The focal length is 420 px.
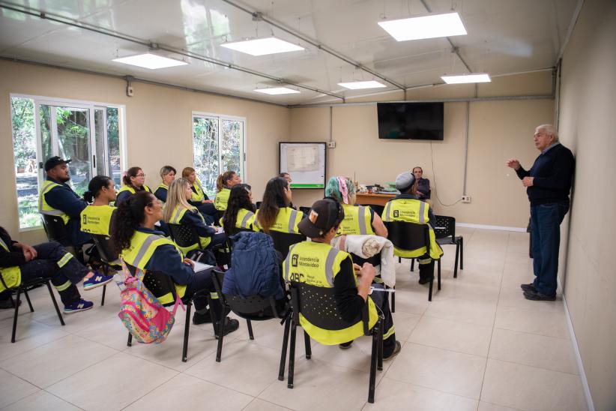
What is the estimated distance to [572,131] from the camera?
13.4 ft

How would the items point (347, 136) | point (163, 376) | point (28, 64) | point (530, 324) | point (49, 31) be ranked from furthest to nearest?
point (347, 136)
point (28, 64)
point (49, 31)
point (530, 324)
point (163, 376)

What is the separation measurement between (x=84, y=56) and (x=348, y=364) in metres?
4.79

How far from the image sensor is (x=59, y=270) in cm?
366

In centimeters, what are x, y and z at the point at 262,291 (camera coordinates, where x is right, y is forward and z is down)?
(-28, 259, 53)

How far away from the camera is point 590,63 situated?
322 centimetres

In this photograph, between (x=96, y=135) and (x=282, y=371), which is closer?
(x=282, y=371)

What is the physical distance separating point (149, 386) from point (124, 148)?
15.0 ft

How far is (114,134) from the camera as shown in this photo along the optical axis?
20.6ft

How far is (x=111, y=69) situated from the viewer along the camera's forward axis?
588cm

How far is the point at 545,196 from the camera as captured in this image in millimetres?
3920

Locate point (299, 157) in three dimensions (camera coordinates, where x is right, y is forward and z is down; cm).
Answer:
(-20, 990, -114)

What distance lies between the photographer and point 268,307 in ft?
8.81

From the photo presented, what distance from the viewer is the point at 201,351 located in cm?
310

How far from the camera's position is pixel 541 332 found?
3.38 meters

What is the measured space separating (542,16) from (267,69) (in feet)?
12.4

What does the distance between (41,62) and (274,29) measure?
9.80 feet

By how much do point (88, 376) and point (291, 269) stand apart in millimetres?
1617

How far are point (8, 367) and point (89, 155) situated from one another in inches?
147

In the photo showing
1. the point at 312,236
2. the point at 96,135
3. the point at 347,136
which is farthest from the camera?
the point at 347,136

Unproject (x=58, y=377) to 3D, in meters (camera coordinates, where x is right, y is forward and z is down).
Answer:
(-1.63, 2.76, 1.13)

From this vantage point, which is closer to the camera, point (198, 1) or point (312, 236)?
point (312, 236)

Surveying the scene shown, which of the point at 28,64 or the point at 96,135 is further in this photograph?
the point at 96,135
